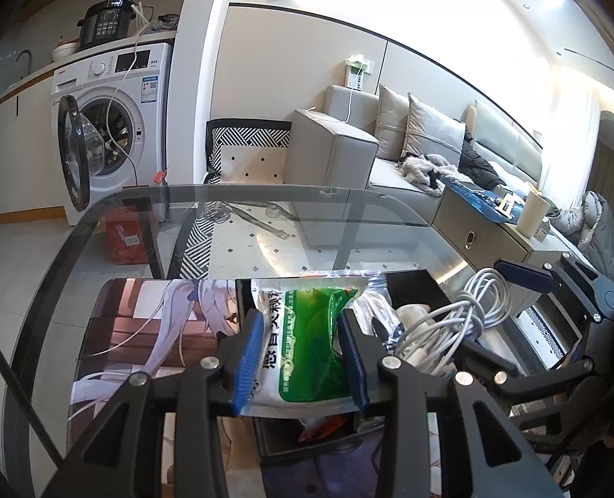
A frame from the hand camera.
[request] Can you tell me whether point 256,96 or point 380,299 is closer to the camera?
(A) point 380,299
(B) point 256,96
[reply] (A)
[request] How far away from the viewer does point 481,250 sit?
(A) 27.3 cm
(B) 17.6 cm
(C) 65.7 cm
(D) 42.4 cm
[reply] (C)
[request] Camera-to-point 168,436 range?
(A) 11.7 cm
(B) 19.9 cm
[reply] (A)
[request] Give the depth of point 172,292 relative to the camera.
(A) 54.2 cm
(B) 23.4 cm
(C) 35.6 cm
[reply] (B)
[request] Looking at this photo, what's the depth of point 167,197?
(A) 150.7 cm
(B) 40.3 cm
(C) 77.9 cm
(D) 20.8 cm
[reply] (B)
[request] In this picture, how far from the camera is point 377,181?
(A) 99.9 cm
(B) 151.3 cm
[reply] (A)
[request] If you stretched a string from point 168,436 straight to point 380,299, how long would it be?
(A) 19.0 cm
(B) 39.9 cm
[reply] (A)
